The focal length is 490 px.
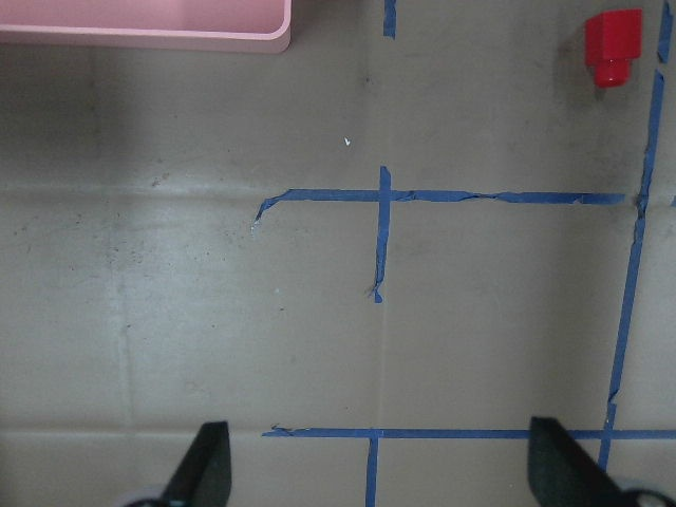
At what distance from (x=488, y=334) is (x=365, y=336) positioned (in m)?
0.12

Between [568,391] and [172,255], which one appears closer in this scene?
[172,255]

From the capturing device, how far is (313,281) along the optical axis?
18.13 inches

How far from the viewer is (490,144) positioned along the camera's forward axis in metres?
0.44

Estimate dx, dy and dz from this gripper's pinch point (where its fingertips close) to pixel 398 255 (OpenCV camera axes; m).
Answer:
(0.040, -0.055, 0.297)

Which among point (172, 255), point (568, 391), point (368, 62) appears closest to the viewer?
point (368, 62)

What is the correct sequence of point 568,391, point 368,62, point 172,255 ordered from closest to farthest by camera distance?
point 368,62 < point 172,255 < point 568,391

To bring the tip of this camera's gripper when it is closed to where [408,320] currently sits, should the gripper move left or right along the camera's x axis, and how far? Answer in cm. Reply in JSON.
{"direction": "right", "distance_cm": 5.1}

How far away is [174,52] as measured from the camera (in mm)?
415

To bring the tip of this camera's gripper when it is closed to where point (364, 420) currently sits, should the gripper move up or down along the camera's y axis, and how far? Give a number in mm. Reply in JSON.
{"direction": "down", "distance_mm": 112}

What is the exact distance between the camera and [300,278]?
45.9cm

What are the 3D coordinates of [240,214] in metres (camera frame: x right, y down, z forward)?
(-0.095, -0.032, 0.446)

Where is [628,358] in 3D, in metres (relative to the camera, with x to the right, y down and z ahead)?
(0.282, 0.108, 0.483)

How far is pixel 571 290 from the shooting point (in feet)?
1.53

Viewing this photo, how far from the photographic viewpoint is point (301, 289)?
0.46 meters

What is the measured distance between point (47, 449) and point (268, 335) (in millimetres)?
259

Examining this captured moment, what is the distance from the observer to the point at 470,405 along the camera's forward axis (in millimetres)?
490

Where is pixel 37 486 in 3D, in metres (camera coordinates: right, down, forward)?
(-0.318, 0.245, 0.501)

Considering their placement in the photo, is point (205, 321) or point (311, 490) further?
point (311, 490)

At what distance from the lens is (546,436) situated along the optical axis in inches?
5.21

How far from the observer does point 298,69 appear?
0.42 metres

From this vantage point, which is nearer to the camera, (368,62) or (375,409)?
(368,62)

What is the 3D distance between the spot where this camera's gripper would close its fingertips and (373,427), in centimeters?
35.5

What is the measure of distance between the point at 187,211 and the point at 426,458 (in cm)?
34.3

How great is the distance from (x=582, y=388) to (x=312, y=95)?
387 millimetres

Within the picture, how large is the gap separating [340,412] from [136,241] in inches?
10.10
